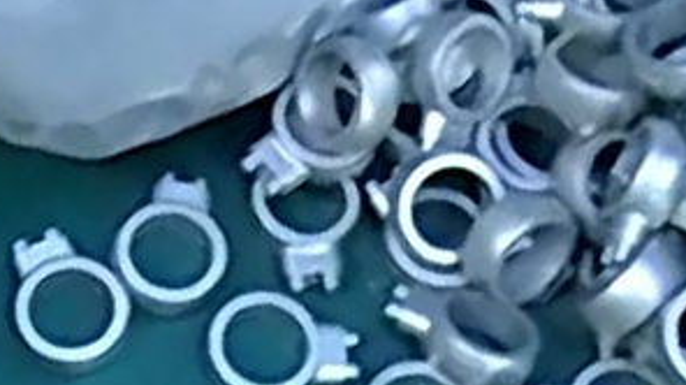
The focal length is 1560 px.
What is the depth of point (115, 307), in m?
0.354
